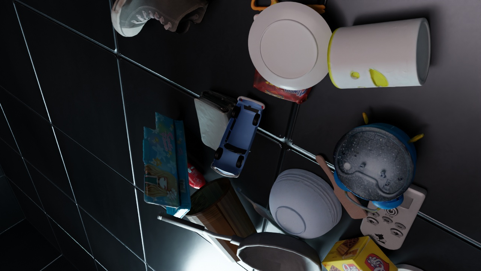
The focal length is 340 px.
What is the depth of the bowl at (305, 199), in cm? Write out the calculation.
Opposite edges: (268, 203), (340, 203)
True size across the line of sight: about 14.3 cm
Apparent size = 340 - 268 = 72 px
Distance = focal length * true size / apparent size = 340 * 14.3 / 72 = 67.5 cm
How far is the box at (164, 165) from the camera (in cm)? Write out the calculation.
Opposite edges: (164, 116), (168, 214)
True size across the line of sight: about 22.1 cm
Apparent size = sqrt((168 - 164)^2 + (214 - 116)^2) = 98 px
Distance = focal length * true size / apparent size = 340 * 22.1 / 98 = 76.7 cm
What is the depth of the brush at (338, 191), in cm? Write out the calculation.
Opposite edges: (316, 155), (361, 218)
True size across the line of sight: about 14.1 cm
Apparent size = sqrt((361 - 316)^2 + (218 - 155)^2) = 77 px
Distance = focal length * true size / apparent size = 340 * 14.1 / 77 = 62.3 cm
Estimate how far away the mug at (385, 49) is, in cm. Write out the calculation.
Opposite edges: (327, 57), (430, 51)
True size across the line of sight: about 13.3 cm
Apparent size = sqrt((430 - 327)^2 + (57 - 51)^2) = 103 px
Distance = focal length * true size / apparent size = 340 * 13.3 / 103 = 43.9 cm
